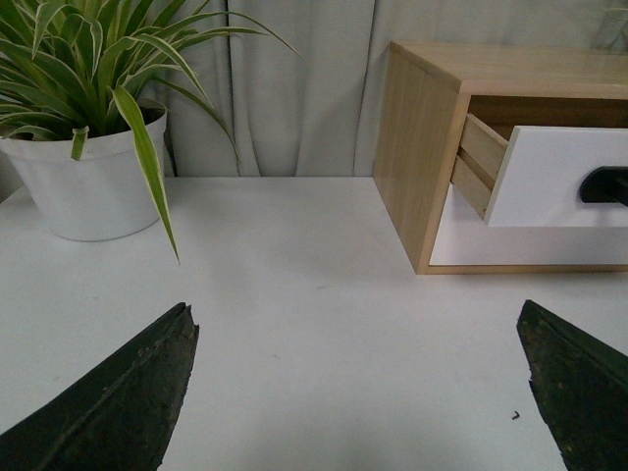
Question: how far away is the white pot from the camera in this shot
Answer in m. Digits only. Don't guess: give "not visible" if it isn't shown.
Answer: 0.424

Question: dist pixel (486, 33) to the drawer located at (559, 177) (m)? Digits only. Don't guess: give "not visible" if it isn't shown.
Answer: 0.352

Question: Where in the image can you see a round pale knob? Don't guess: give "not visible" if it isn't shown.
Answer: not visible

